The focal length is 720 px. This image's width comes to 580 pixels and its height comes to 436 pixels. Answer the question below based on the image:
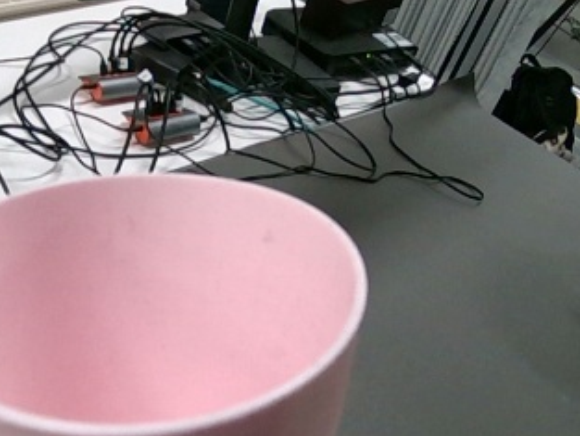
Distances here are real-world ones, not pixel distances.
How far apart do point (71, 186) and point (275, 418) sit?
0.212 ft

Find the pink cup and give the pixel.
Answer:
(136, 414)

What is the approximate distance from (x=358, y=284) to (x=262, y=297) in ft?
0.105

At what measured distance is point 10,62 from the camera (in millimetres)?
1022

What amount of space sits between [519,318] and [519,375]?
10.3 cm

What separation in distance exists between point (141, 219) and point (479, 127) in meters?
1.231

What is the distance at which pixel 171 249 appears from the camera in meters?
0.141

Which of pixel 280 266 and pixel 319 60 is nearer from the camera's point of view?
pixel 280 266

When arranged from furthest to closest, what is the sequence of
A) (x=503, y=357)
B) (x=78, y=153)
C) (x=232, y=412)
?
(x=78, y=153)
(x=503, y=357)
(x=232, y=412)

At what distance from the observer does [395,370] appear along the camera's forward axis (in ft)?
2.464

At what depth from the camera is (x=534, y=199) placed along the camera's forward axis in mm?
1151

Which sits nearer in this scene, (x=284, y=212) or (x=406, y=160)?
(x=284, y=212)

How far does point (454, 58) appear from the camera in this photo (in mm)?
1354

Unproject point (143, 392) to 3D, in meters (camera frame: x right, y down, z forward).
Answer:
(-0.032, 0.038, 0.151)

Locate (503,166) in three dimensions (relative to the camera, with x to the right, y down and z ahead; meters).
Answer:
(0.336, -0.080, 1.207)

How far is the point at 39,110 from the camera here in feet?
3.078

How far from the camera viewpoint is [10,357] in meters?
0.125

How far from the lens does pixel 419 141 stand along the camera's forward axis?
3.885ft
